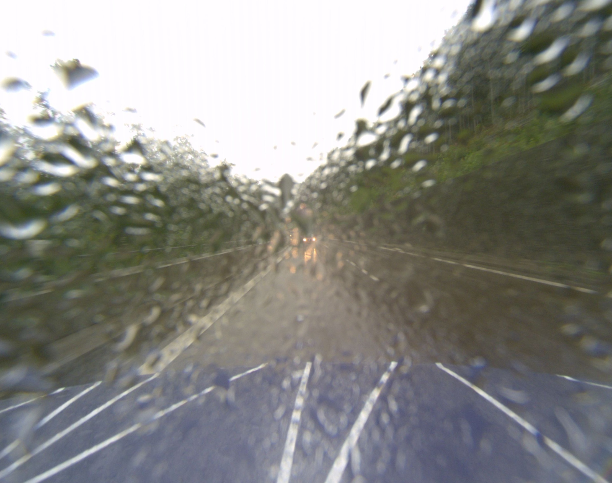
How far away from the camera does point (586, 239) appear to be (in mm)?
7086

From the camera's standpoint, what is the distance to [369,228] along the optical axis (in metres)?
32.7

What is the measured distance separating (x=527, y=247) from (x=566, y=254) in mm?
1434

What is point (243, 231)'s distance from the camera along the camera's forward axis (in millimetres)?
34522

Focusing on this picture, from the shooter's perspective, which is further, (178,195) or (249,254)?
(178,195)

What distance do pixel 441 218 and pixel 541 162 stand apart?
254 inches

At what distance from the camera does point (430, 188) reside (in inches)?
772

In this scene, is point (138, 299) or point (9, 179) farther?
point (9, 179)

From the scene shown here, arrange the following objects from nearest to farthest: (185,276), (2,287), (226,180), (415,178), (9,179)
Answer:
1. (185,276)
2. (2,287)
3. (9,179)
4. (415,178)
5. (226,180)

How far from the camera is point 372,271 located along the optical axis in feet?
35.1

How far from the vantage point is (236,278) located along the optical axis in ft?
30.7

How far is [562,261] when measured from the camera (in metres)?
7.53

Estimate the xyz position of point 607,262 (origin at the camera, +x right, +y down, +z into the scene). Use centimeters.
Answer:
(781, 54, 642)

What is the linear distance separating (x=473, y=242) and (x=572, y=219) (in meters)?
4.44

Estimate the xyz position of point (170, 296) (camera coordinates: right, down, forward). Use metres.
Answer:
(-3.40, 1.37, 6.44)

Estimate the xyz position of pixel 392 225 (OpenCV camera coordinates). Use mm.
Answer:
(8448, -1555, 24555)

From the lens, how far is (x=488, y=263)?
1052 centimetres

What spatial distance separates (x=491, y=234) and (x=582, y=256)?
12.7 feet

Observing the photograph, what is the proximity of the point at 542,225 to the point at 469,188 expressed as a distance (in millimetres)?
5575

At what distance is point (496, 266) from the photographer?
31.7ft

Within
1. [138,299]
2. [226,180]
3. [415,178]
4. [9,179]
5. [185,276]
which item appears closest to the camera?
[138,299]

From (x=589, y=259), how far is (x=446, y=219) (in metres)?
8.18
